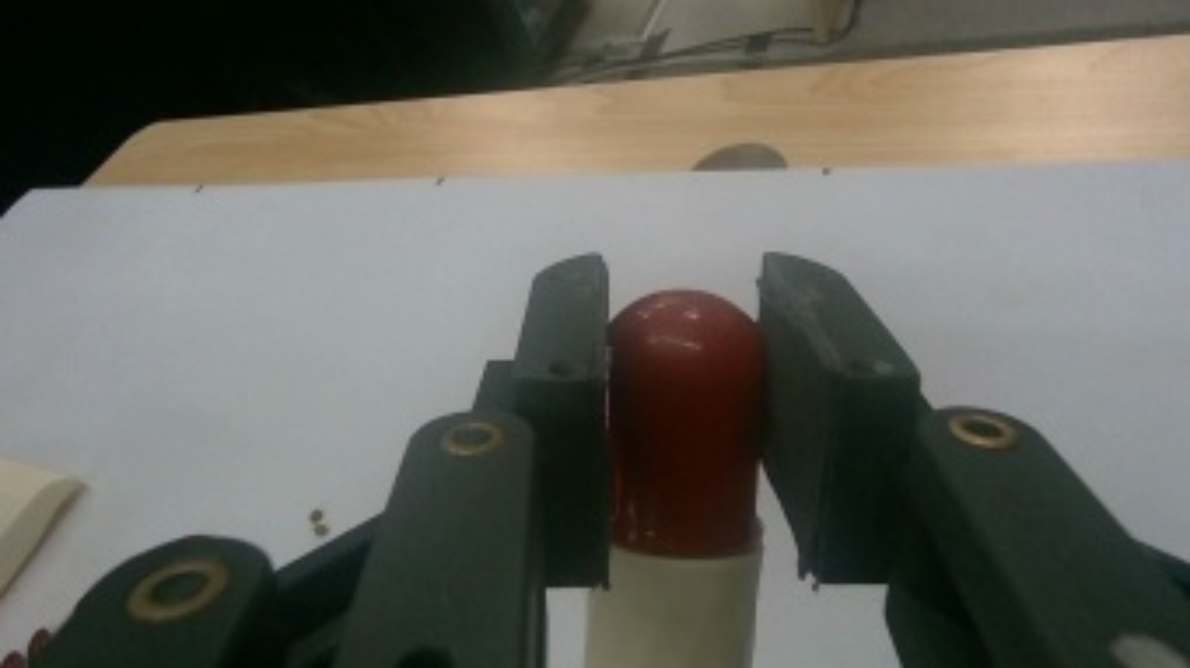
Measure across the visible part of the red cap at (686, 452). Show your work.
Real size ≈ 3.3 cm
Endpoints: (686, 292), (686, 554)
Size in the image = 554 - 292 = 262 px
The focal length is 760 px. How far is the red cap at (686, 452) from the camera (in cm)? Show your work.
Depth = focal length × real size / size in the image = 760 × 3.3 / 262 = 9.6 cm
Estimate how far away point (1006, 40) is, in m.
1.377
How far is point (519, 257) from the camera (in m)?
0.343
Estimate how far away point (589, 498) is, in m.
0.079
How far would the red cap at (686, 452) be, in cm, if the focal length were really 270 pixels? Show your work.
Depth = focal length × real size / size in the image = 270 × 3.3 / 262 = 3.4 cm
